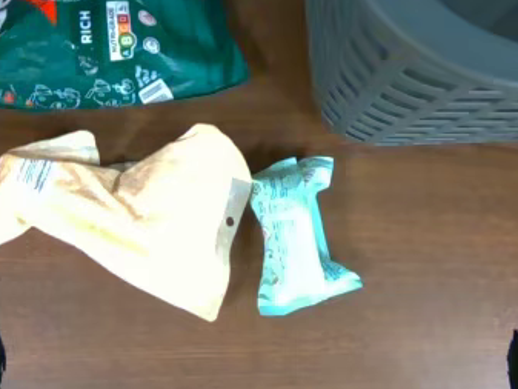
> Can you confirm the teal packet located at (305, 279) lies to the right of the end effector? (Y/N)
Y
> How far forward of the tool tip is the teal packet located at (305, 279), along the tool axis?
0.230 meters
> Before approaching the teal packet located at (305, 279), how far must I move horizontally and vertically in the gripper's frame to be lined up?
0.023 meters right and 0.170 meters down
